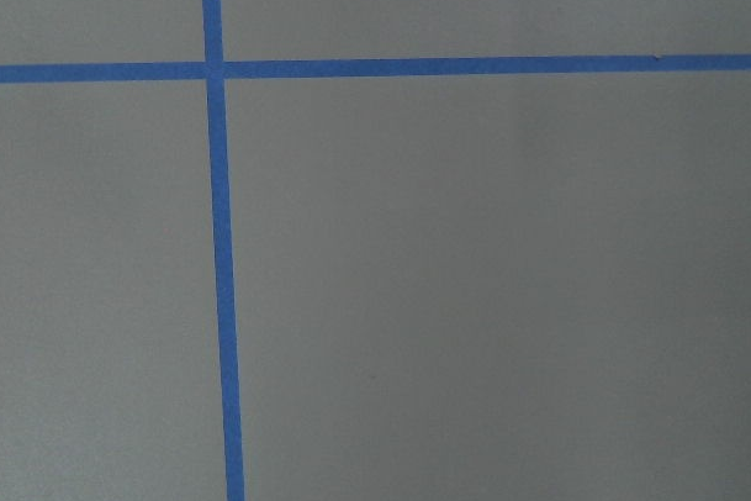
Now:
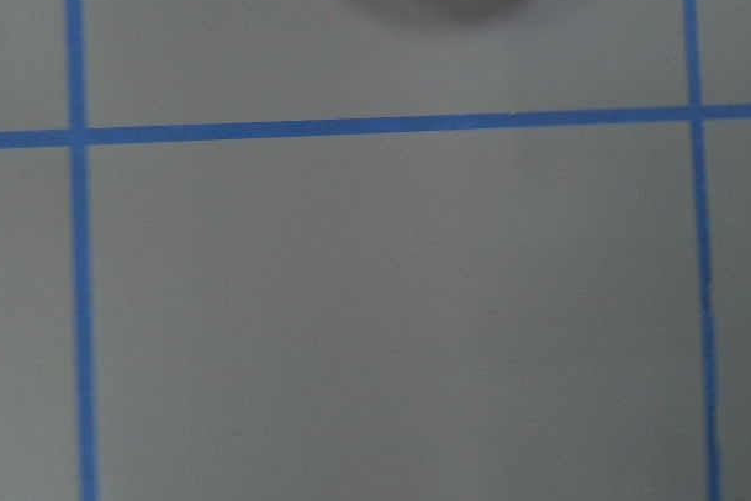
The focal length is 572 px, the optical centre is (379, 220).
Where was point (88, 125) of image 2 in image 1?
[225, 57]
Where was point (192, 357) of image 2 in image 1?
[326, 299]
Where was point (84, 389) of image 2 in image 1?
[219, 327]
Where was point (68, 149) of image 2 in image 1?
[206, 83]
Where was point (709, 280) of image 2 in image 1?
out of view
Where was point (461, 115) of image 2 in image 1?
[605, 56]
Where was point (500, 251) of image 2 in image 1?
[638, 201]
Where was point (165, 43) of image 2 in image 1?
out of view
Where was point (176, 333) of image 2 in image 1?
[311, 274]
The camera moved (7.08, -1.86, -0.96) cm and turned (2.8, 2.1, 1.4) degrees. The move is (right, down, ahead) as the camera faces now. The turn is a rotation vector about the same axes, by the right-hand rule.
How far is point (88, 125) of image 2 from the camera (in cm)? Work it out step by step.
Same point in image 1: (225, 57)
Lens distortion: small
With the camera's turn undone = (225, 57) rotated by (-2.8, -2.1, -1.4) degrees = (201, 89)
Disparity in x = 201 - 88 = 113 px
Pixels from centre = 201 - 379 = -178 px
Depth = (focal length * move right - pixels from centre * move ahead) / disparity = (572 * 7.08 - (-178) * (-0.96)) / 113 = (4049.76 - 170.88) / 113 = 3878.88 / 113 = 34.3 cm
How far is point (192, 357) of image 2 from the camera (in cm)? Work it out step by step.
Same point in image 1: (326, 299)
Lens distortion: small
With the camera's turn undone = (326, 299) rotated by (-2.8, -2.1, -1.4) degrees = (307, 330)
Disparity in x = 307 - 192 = 115 px
Pixels from centre = 307 - 379 = -72 px
Depth = (focal length * move right - pixels from centre * move ahead) / disparity = (572 * 7.08 - (-72) * (-0.96)) / 115 = (4049.76 - 69.12) / 115 = 3980.64 / 115 = 34.6 cm
